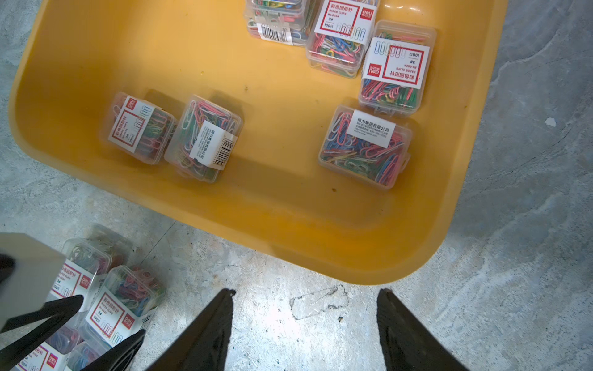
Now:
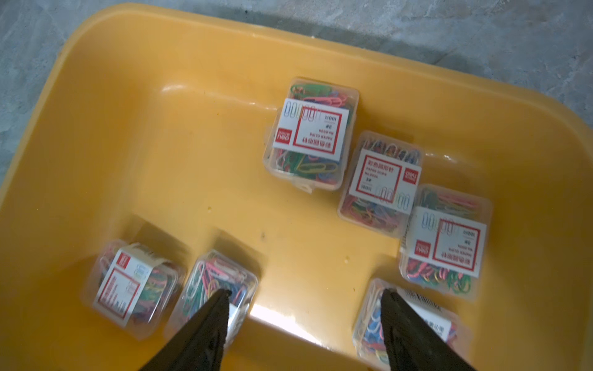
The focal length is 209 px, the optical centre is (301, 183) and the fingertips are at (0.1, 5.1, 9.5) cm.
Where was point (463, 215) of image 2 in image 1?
[410, 42]
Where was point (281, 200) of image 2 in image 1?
[262, 59]
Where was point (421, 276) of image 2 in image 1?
[374, 99]
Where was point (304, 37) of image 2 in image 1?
out of view
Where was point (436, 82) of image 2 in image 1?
out of view
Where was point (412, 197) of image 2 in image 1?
[367, 30]
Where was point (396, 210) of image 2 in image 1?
[353, 41]
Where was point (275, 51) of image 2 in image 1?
out of view
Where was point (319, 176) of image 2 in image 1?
[286, 6]
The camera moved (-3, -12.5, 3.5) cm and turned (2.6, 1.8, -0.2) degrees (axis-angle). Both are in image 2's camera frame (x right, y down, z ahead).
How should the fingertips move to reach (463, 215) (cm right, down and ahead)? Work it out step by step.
In image 1: (410, 42)
Lens distortion: small, but non-square pixels can throw off triangulation
Depth by eye: about 15.0 cm
Right of the camera = (x - centre x) * depth / focal length = (463 - 301) * 15.0 / 209 = 11.6 cm
Down from the camera = (y - centre y) * depth / focal length = (215 - 183) * 15.0 / 209 = 2.3 cm
Offset = (right, down, depth) - fingertips = (11.6, 2.3, 15.0) - (0.1, 5.1, 9.5) = (11.5, -2.8, 5.5) cm
If I closed now, would that point be between the fingertips? no
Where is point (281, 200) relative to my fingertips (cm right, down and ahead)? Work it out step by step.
In image 1: (262, 59)
Lens distortion: small, but non-square pixels can throw off triangulation
Depth by eye: about 18.9 cm
Right of the camera = (x - centre x) * depth / focal length = (281 - 301) * 18.9 / 209 = -1.8 cm
Down from the camera = (y - centre y) * depth / focal length = (200 - 183) * 18.9 / 209 = 1.5 cm
Offset = (right, down, depth) - fingertips = (-1.8, 1.5, 18.9) - (0.1, 5.1, 9.5) = (-1.9, -3.6, 9.4) cm
If I closed now, would that point be between the fingertips? no
